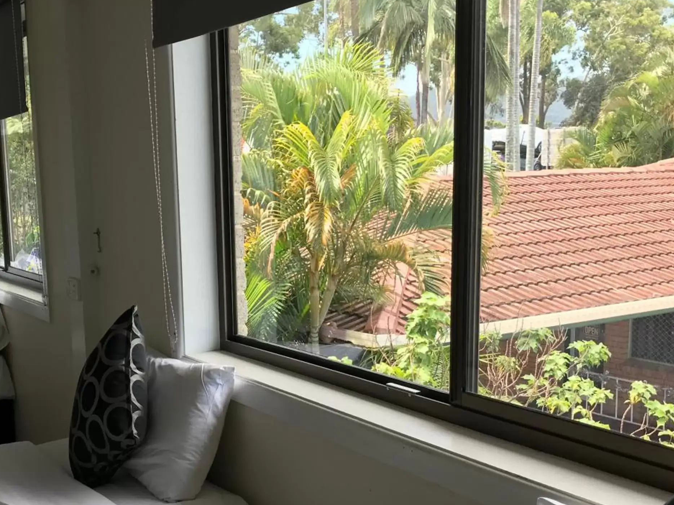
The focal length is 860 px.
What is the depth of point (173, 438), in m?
2.36
